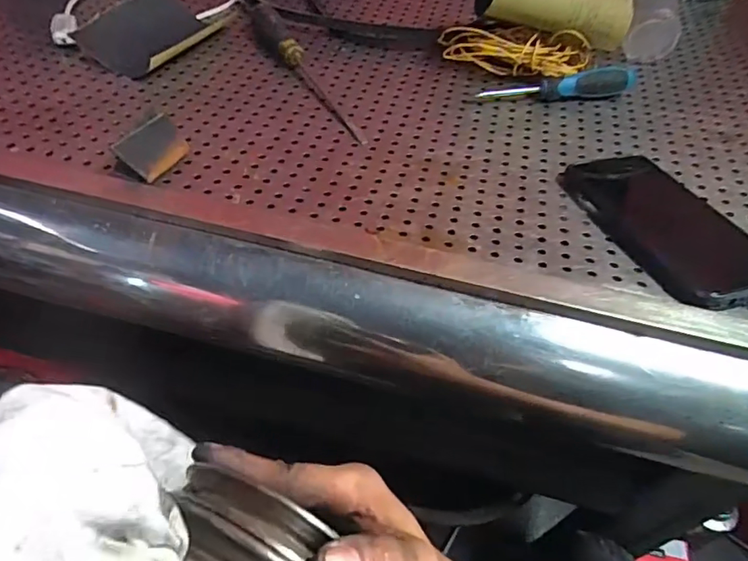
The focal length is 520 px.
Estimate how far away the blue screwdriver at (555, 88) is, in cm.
52.5
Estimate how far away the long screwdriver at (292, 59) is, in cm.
52.8
